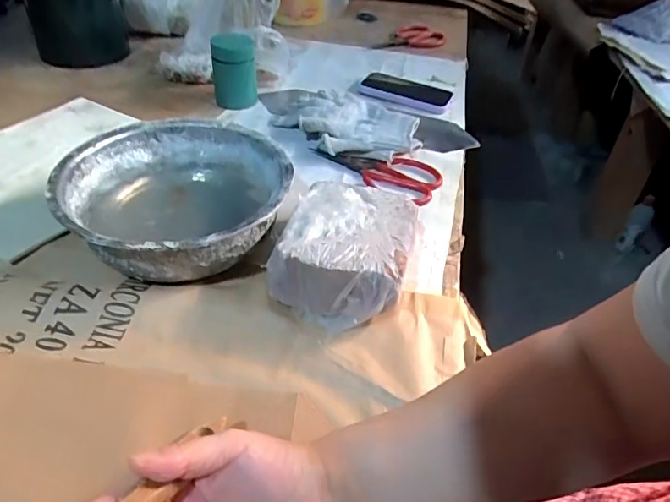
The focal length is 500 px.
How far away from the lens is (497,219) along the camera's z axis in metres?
1.66

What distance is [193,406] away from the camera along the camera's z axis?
0.38 m

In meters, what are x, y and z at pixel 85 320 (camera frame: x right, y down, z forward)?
(-0.216, 0.060, 0.432)

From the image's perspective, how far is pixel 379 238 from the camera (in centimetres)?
44.7

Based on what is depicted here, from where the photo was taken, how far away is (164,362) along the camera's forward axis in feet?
1.34

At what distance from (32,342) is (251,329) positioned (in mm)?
180

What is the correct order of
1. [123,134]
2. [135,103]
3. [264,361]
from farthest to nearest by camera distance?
[135,103] > [123,134] > [264,361]

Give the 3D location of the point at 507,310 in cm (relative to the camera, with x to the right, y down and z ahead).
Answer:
(54.8, 18.9, 156.0)

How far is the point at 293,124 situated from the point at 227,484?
0.55 metres

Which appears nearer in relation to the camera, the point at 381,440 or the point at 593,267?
the point at 381,440

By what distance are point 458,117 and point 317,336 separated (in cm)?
49.8

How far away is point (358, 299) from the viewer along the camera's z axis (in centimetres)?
42.5

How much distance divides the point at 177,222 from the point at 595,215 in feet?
4.76

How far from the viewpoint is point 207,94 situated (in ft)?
2.72

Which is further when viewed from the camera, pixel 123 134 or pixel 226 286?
pixel 123 134

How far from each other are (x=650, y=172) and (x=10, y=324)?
160.4cm

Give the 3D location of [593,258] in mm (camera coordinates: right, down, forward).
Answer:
(828, 23, 1574)

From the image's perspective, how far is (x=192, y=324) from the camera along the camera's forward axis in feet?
1.41

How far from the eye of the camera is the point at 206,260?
1.438 ft

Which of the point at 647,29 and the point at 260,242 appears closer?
the point at 260,242

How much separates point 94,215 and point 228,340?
19.2 cm

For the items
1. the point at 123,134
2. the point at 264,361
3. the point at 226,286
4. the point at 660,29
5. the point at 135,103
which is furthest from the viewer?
the point at 660,29

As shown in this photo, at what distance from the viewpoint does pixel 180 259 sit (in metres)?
0.43
